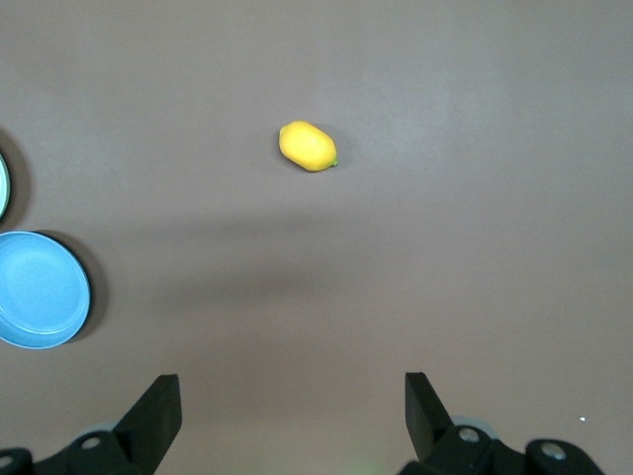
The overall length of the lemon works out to 9 cm.
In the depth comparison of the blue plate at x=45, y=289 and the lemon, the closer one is the lemon.
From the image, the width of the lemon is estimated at 6 cm.
